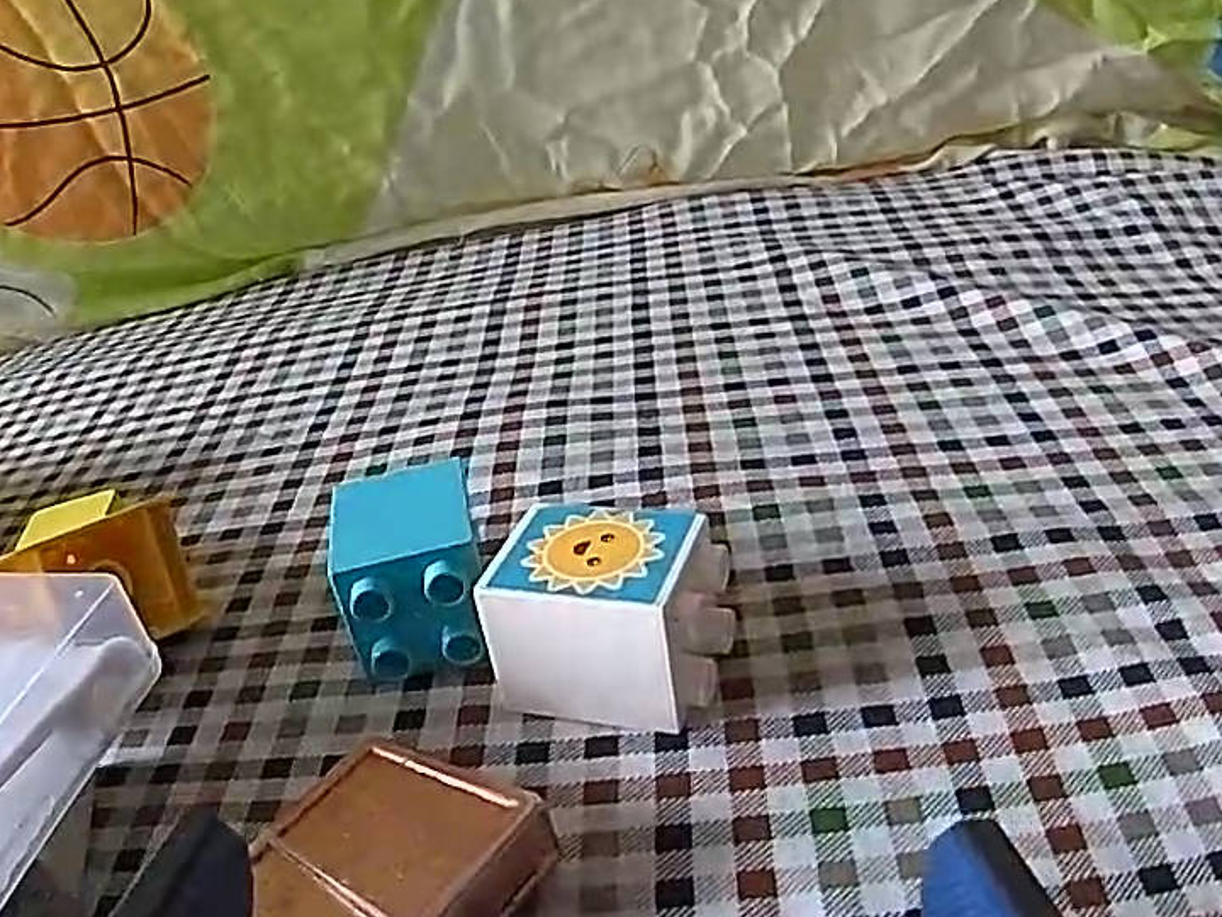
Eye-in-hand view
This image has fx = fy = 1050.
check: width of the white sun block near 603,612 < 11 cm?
yes

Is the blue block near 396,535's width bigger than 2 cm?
yes

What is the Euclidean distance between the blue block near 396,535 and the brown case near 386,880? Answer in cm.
8.2

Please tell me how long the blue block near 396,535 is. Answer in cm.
4.7

